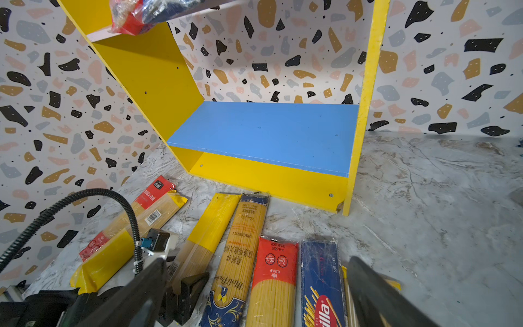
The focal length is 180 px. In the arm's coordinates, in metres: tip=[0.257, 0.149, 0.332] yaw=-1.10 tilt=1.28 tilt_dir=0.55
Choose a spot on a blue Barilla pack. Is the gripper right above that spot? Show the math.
Blue Barilla pack: pixel (322, 286)
Where the gripper would land: below the picture
Error right in the picture: about 0.045 m
Error up in the picture: about 0.050 m
Picture right, in the arm's axes = (cos(yaw), sin(yaw)) = (cos(-1.10), sin(-1.10)) = (0.454, -0.891)
Picture up, in the arm's axes = (-sin(yaw), cos(yaw)) = (0.891, 0.454)
Move = error right * picture right + error up * picture up = 0.045 * (0.454, -0.891) + 0.050 * (0.891, 0.454) = (0.065, -0.017) m
Goal = tip + move = (0.257, 0.149) + (0.065, -0.017) = (0.322, 0.132) m
Length of the move = sqrt(0.065^2 + (-0.017)^2) = 0.067 m
Lined up (within 0.02 m)? 0.067 >= 0.02, so no
